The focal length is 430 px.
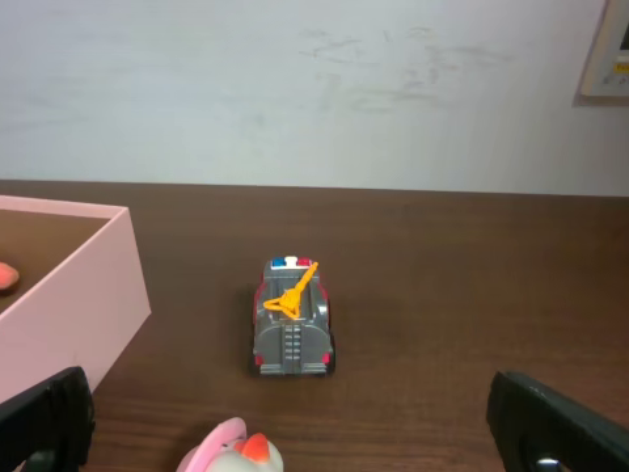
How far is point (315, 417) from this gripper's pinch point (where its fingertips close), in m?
0.21

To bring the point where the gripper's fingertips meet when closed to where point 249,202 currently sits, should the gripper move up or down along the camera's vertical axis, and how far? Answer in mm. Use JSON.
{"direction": "up", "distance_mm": 80}

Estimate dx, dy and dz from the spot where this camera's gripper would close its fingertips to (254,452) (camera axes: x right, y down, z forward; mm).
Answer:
(-27, 80, 128)

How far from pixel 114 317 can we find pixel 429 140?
0.46 meters

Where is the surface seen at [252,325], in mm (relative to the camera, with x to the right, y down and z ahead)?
(-53, 76, 360)

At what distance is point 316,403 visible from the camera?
294 millimetres

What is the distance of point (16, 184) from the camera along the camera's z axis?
0.61 meters

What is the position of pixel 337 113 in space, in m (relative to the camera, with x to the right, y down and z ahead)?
(0.030, -0.164, 0.572)

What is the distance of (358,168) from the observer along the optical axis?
2.003 feet

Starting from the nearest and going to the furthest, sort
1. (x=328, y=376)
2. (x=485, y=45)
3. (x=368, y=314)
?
(x=328, y=376) < (x=368, y=314) < (x=485, y=45)

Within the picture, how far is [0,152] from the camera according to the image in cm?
60.2

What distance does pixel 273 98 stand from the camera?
1.848 ft

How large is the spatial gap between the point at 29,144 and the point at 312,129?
16.24 inches

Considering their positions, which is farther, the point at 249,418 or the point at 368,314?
the point at 368,314

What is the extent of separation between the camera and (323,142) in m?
0.59

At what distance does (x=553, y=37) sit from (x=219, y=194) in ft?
1.52

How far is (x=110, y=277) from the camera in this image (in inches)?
11.80

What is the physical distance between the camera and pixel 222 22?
0.52m

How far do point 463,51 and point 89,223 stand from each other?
0.47 meters

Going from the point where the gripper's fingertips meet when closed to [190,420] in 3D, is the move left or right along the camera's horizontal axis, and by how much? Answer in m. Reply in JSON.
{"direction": "left", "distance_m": 0.077}

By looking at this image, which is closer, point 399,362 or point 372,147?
point 399,362

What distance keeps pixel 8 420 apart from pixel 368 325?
31.8 cm

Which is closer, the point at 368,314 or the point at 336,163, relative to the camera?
the point at 368,314

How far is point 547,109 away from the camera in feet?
1.85

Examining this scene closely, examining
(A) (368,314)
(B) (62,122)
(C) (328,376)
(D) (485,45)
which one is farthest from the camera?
(B) (62,122)

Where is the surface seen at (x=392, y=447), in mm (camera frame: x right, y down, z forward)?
(48, 132, 267)

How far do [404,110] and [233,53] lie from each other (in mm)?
234
